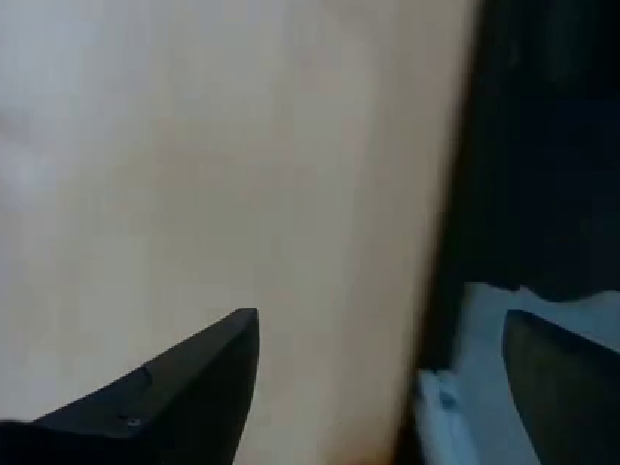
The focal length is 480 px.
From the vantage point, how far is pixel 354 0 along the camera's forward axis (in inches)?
8.83

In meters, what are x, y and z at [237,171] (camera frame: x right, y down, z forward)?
(-0.034, -0.028, 0.226)

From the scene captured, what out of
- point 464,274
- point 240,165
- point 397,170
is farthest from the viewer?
point 464,274

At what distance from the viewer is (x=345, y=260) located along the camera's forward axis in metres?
0.25

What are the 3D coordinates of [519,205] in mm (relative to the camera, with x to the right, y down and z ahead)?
(121, -15, 275)

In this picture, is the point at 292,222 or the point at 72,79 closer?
the point at 72,79

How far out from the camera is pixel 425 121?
248mm

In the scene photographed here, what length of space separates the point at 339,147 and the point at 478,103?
0.08 meters

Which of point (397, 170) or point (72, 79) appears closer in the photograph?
point (72, 79)

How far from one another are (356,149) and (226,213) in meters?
0.07

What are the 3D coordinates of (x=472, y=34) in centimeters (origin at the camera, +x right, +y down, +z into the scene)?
(8.3, -10.1, 24.5)

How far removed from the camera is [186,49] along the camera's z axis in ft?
0.69

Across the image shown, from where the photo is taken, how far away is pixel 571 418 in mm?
73

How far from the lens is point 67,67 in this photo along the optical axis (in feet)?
0.65

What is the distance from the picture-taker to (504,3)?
0.24 metres

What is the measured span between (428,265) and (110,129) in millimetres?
174

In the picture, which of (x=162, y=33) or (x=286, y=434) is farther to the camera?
(x=286, y=434)

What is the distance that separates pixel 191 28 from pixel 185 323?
0.13 m

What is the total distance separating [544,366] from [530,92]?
0.22 m

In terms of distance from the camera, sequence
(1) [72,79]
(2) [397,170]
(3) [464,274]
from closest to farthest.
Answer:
(1) [72,79], (2) [397,170], (3) [464,274]

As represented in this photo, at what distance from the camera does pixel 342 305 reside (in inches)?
10.12

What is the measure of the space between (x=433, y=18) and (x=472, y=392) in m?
0.22

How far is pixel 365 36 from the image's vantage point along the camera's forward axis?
229mm
